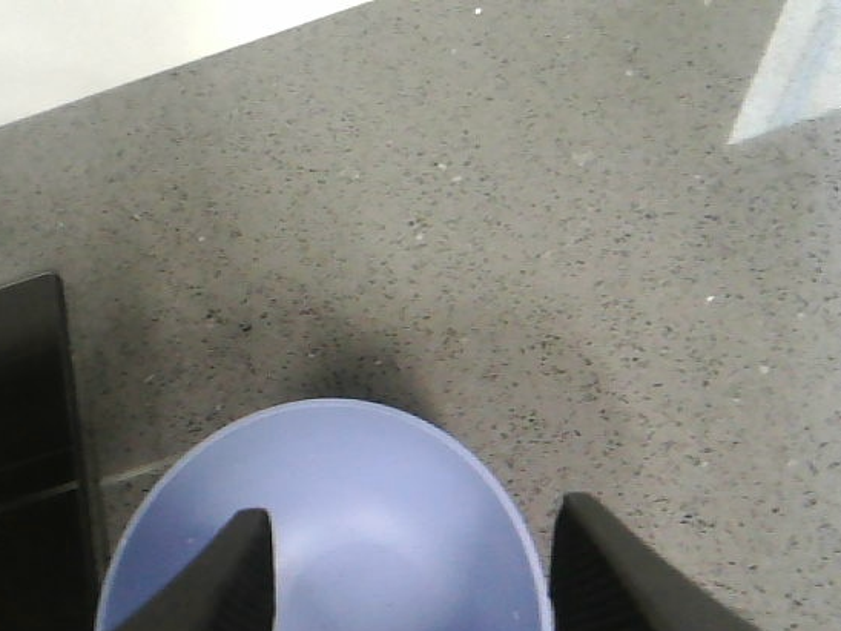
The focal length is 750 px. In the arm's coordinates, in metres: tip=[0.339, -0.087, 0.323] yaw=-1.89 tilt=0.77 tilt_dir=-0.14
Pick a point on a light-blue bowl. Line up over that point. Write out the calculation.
Light-blue bowl: at (415, 622)
Going straight down, the gripper lands at: (501, 617)
Error right in the picture ~ -0.036 m
Error up in the picture ~ 0.001 m
Picture right, in the arm's axes = (cos(yaw), sin(yaw)) = (cos(-1.89), sin(-1.89)) = (-0.314, -0.949)
Picture up, in the arm's axes = (-sin(yaw), cos(yaw)) = (0.949, -0.314)
Move = error right * picture right + error up * picture up = -0.036 * (-0.314, -0.949) + 0.001 * (0.949, -0.314) = (0.012, 0.034) m
Target = tip + move = (0.339, -0.087) + (0.012, 0.034) = (0.351, -0.053) m
Distance to move = sqrt(0.012**2 + 0.034**2) = 0.036 m
Lined up to begin with (within 0.02 m)? 0.036 >= 0.02, so no
